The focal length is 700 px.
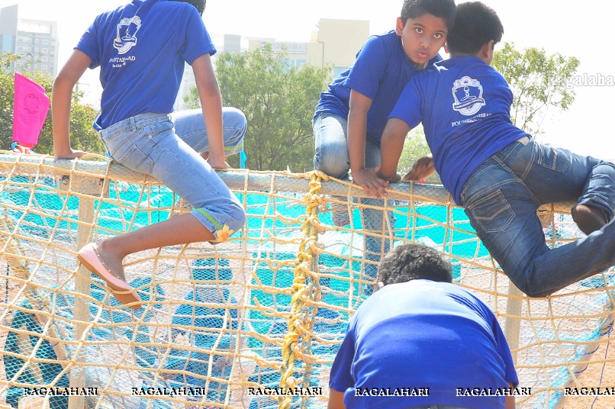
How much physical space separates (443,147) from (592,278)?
4.05 feet

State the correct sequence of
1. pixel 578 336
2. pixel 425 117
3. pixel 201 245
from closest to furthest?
pixel 425 117
pixel 578 336
pixel 201 245

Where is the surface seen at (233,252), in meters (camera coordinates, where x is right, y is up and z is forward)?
(-0.31, -0.20, 3.02)

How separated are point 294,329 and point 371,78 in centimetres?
101

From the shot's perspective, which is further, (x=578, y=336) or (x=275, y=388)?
(x=578, y=336)

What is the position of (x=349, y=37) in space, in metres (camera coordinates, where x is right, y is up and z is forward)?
(3.25, 13.02, 54.12)

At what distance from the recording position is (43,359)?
2322 millimetres

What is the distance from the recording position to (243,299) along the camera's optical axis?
3.01 meters

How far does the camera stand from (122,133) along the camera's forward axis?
101 inches

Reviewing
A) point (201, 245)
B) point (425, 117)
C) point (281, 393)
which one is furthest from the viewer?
point (201, 245)

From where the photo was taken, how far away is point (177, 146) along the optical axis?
2524 millimetres

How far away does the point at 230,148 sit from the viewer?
9.96 ft

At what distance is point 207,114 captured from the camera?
8.52 feet

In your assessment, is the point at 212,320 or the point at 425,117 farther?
the point at 212,320

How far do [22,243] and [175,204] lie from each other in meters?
1.03

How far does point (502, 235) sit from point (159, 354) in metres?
1.53

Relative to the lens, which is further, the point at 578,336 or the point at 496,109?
the point at 578,336

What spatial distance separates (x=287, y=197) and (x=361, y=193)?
0.29 metres

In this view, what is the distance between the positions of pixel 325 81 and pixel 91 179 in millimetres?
22498

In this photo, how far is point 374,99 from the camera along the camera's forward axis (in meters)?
2.81

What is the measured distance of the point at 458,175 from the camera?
7.89 ft

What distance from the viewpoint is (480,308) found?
1742 mm

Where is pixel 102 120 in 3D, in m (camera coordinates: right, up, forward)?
(-0.77, 0.31, 2.65)
